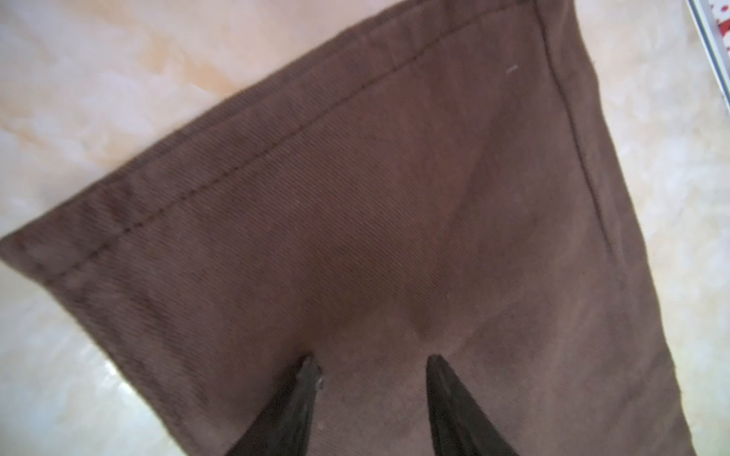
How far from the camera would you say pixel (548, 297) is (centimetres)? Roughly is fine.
11
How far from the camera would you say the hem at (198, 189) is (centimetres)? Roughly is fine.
8
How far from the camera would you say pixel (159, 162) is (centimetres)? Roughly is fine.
8
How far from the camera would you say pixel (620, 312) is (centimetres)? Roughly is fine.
13
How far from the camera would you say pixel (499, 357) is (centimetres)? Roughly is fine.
11
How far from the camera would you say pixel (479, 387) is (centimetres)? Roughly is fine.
11
